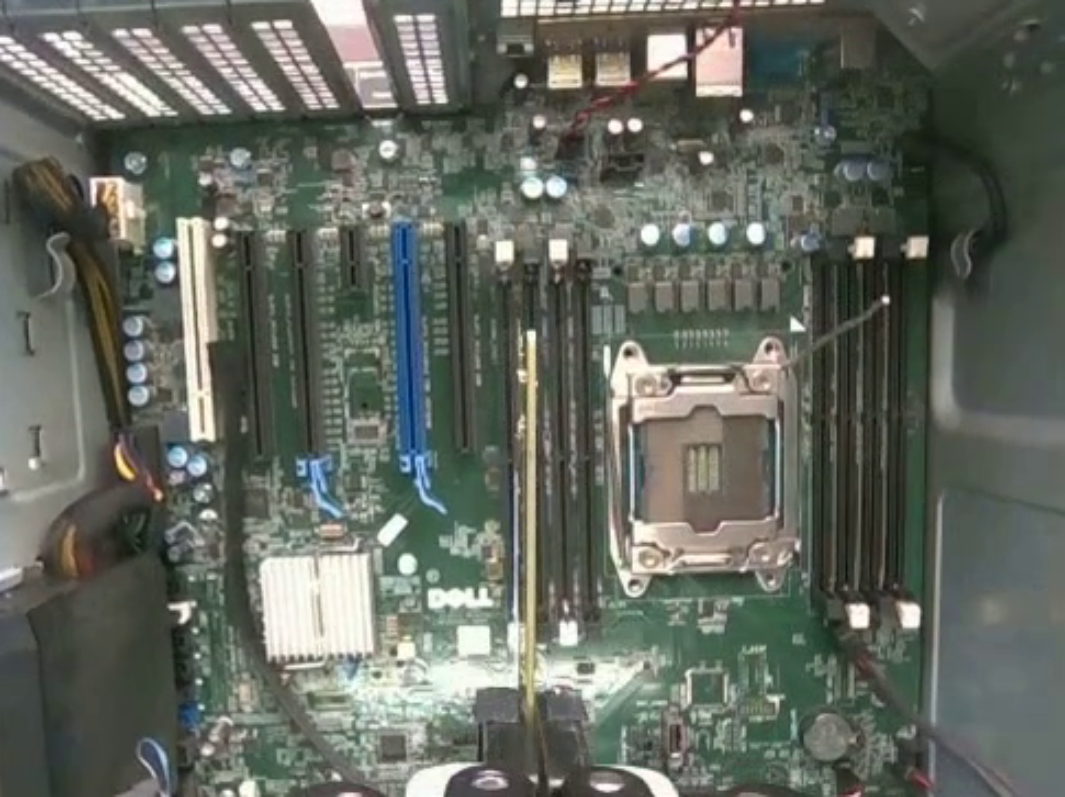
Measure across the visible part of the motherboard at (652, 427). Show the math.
True span ≈ 30.8 cm
Edge pixels: (166, 445), (923, 418)
Apparent span = √((923 − 166)² + (445 − 418)²) = 757 px
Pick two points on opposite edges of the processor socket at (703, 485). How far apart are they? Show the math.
True span ≈ 8.4 cm
Edge pixels: (700, 365), (706, 571)
Apparent span = √((706 − 700)² + (571 − 365)²) = 206 px
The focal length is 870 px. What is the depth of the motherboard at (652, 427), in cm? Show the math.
Distance = focal length × true span ÷ apparent span = 870 × 30.8 ÷ 757 = 35.4 cm
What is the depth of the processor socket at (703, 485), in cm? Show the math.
Distance = focal length × true span ÷ apparent span = 870 × 8.4 ÷ 206 = 35.5 cm
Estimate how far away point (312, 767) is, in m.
0.369
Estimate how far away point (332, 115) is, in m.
0.337
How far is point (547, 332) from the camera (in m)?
0.345
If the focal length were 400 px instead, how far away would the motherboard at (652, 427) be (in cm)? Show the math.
Distance = focal length × true span ÷ apparent span = 400 × 30.8 ÷ 757 = 16.3 cm
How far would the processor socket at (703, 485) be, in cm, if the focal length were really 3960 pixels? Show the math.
Distance = focal length × true span ÷ apparent span = 3960 × 8.4 ÷ 206 = 161.5 cm
